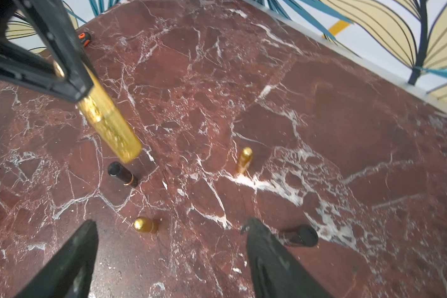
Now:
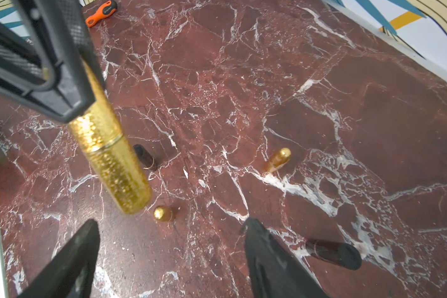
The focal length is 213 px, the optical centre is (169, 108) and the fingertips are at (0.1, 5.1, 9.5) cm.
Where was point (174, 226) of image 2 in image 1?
[158, 237]
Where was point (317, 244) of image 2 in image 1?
[286, 232]
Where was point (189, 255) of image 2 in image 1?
[173, 264]
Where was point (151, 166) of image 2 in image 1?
[130, 181]
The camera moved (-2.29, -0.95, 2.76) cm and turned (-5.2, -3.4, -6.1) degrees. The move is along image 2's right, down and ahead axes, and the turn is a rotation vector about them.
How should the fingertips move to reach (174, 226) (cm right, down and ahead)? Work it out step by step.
Same point in image 1: (158, 237)
Lens distortion: small
With the camera's turn undone = (158, 237) rotated by (5.2, 3.4, 6.1) degrees = (159, 210)
Parallax in y = 210 - 226 = -16 px
Pixels from centre = 210 - 108 = 102 px
Depth = (focal length * move down - pixels from centre * move ahead) / parallax = (213 * (-0.95) - 102 * 2.76) / (-16) = (-202.35 - 281.52) / (-16) = -483.87 / (-16) = 30.2 cm
Right of the camera: about 0.8 cm
Down from the camera: about 15.6 cm
Offset = (right, down, depth) - fingertips = (0.8, 15.6, 30.2) - (0.1, 5.1, 9.5) = (0.7, 10.5, 20.7) cm
Would closing now pinch that exact spot? no
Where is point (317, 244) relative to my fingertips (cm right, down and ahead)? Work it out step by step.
Same point in image 1: (286, 232)
Lens distortion: small
With the camera's turn undone = (286, 232) rotated by (5.2, 3.4, 6.1) degrees = (284, 223)
Parallax in x = 284 - 317 = -33 px
Pixels from centre = 284 - 169 = 115 px
Depth = (focal length * move right - pixels from centre * move ahead) / parallax = (213 * (-2.29) - 115 * 2.76) / (-33) = (-487.77 - 317.4) / (-33) = -805.17 / (-33) = 24.4 cm
Right of the camera: about 17.0 cm
Down from the camera: about 14.5 cm
Offset = (right, down, depth) - fingertips = (17.0, 14.5, 24.4) - (0.1, 5.1, 9.5) = (16.9, 9.4, 14.9) cm
Would closing now pinch that exact spot? no
